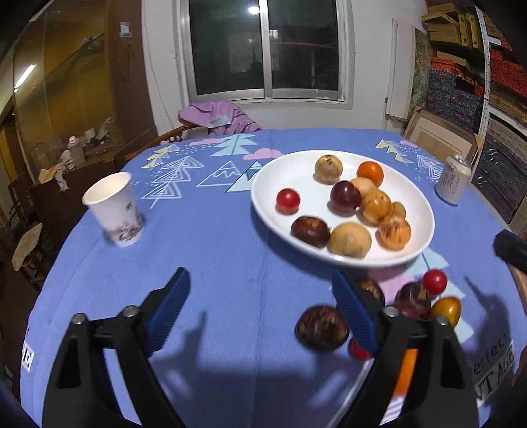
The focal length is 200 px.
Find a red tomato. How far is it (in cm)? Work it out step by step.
Position in the image: (288, 200)
Edges: (287, 214), (288, 188)
Size in pixels = sqrt((288 - 287)^2 + (214 - 188)^2) = 26 px
True size: about 3.2 cm
Distance from the camera = focal length * true size / size in pixels = 200 * 3.2 / 26 = 24.6 cm
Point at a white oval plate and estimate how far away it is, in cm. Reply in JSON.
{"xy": [293, 170], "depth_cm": 32.5}
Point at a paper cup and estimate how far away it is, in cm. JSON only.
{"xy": [110, 200], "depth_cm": 18.5}
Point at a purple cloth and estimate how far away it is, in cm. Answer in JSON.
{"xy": [222, 118], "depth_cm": 94.3}
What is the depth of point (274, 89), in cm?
120.6
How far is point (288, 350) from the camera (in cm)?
13.7
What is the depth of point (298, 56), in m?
1.055
